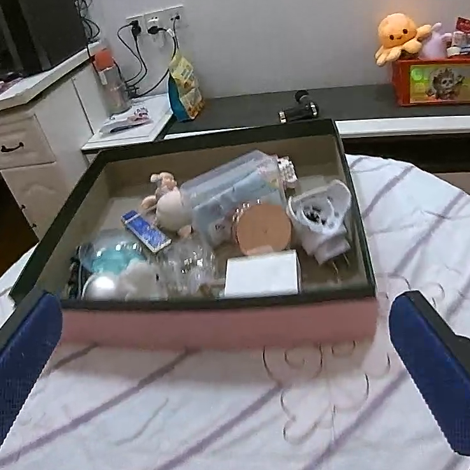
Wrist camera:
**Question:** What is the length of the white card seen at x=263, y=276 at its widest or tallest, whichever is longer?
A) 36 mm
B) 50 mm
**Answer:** B

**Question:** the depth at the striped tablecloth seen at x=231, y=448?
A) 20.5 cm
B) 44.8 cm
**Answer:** A

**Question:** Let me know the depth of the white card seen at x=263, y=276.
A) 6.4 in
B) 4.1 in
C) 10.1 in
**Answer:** C

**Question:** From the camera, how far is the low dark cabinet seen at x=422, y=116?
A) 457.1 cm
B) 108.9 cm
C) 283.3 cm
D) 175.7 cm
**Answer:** B

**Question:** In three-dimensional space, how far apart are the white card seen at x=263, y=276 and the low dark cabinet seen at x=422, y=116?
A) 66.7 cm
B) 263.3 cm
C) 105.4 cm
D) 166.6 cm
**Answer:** C

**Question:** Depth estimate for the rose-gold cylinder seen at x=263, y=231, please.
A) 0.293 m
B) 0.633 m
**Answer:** A

